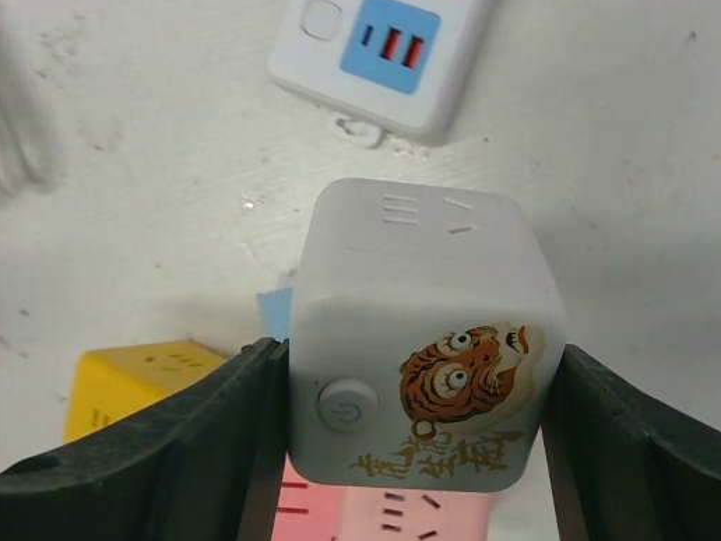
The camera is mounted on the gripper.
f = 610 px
Give the depth of the spot at (x=502, y=113) relative to the camera.
a: 101.8cm b: 52.3cm c: 26.9cm
c
Give the depth of the spot at (x=221, y=190) relative to the camera.
a: 62.4cm b: 30.5cm
b
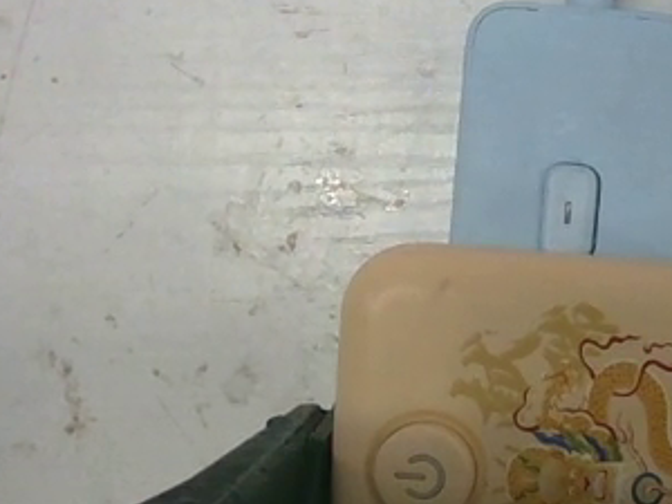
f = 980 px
Give the depth of the spot at (x=617, y=422) relative to the camera.
a: 11.6cm b: 6.9cm
a
Give the depth of the spot at (x=666, y=207) relative to the camera.
a: 17.7cm b: 37.2cm
a
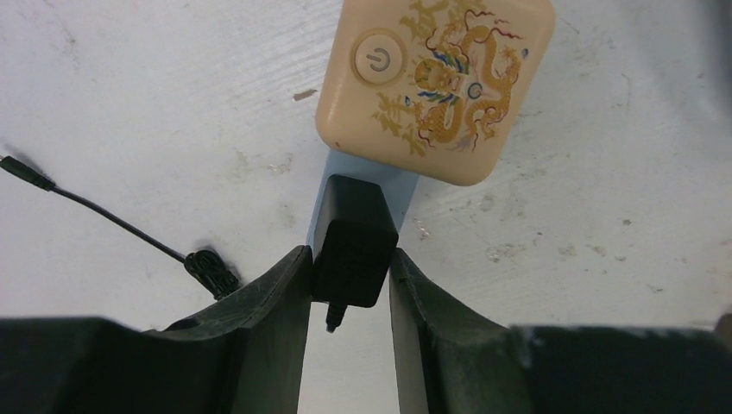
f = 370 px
Give the depth of the spot at (x=179, y=258) relative to the camera.
a: 7.3cm b: 23.6cm c: 42.3cm d: 13.1cm
b
Give the depth of the spot at (x=219, y=396) relative to the camera.
a: 11.8cm b: 6.0cm
b
